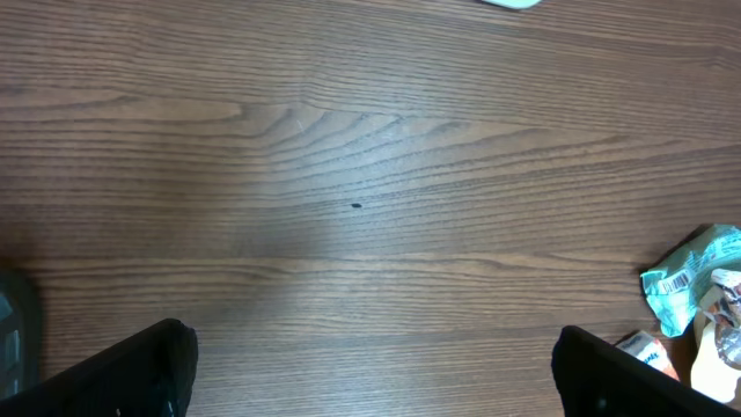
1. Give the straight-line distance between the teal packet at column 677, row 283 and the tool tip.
Approx. 42.0 cm
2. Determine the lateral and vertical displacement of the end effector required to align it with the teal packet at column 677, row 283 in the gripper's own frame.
31.0 cm right / 16.0 cm down
